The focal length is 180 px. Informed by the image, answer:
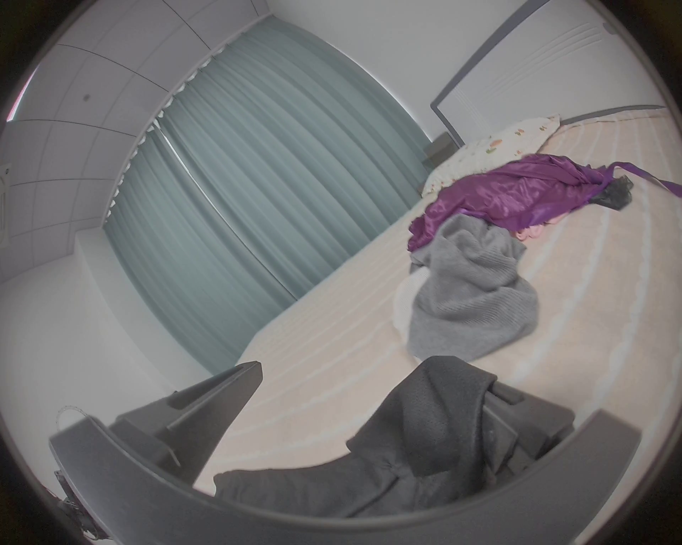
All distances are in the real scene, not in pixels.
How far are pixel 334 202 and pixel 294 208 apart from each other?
12.00 inches

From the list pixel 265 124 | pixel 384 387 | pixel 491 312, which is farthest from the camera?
pixel 265 124

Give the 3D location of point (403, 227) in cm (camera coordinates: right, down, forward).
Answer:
(29.9, -21.7, 83.6)

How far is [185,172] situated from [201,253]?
0.77 metres

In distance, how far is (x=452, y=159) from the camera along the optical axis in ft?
2.60

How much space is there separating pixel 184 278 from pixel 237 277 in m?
0.64

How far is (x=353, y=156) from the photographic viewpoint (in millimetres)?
1237

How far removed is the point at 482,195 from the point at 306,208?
1258 millimetres

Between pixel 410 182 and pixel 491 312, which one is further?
pixel 410 182

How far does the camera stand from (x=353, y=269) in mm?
866

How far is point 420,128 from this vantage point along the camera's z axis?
1165 millimetres

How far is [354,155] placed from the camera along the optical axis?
1.24 metres

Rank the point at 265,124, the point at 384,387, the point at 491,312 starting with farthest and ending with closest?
the point at 265,124 > the point at 384,387 > the point at 491,312

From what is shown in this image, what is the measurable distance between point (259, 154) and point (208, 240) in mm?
853

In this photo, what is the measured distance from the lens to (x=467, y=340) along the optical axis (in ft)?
0.53

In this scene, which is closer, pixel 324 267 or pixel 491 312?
pixel 491 312

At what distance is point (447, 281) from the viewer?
0.613 ft

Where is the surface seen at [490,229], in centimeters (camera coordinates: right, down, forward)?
(20.8, -6.1, 20.9)

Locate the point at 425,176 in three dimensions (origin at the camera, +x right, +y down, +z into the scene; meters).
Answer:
(0.682, -0.774, 1.289)

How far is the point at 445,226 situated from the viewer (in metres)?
0.21

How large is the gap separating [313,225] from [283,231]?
0.24 m

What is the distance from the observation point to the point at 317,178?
1281 mm
